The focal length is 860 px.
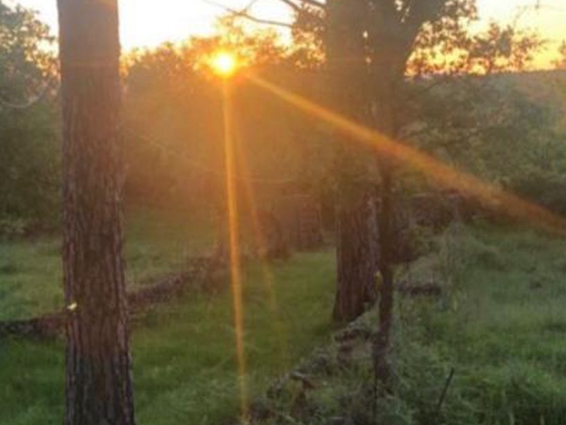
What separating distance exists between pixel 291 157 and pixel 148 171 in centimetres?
2261

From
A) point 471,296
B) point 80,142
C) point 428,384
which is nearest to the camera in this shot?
point 80,142

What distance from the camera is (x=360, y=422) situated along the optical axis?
7.67 metres

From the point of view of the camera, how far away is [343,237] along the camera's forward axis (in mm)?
15265

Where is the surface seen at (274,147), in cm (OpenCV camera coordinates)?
(-16, -108, 1419)

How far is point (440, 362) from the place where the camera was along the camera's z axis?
33.4 ft

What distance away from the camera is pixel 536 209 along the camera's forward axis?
106 feet

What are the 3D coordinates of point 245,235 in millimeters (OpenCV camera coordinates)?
(-1175, 693, 25885)

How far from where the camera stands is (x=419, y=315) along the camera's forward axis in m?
13.9

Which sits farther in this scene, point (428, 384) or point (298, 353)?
point (298, 353)

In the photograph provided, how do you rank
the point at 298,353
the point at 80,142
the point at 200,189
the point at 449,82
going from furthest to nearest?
the point at 200,189
the point at 298,353
the point at 449,82
the point at 80,142

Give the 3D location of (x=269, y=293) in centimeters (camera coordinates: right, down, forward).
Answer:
(-34, 178, 1929)

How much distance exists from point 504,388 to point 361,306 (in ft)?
21.3

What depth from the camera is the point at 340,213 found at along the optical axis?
14.4 m

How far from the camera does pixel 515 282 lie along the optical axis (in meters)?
19.7

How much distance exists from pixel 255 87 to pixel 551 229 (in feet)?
61.8

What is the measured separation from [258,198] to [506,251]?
7.42 meters

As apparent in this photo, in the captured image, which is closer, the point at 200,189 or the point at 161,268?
the point at 161,268

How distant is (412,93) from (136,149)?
2119 centimetres

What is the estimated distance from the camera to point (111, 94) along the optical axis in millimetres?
7084

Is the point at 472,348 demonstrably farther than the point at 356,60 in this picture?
Yes

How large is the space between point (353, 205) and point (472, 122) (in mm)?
1733

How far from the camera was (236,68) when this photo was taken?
13.8 metres
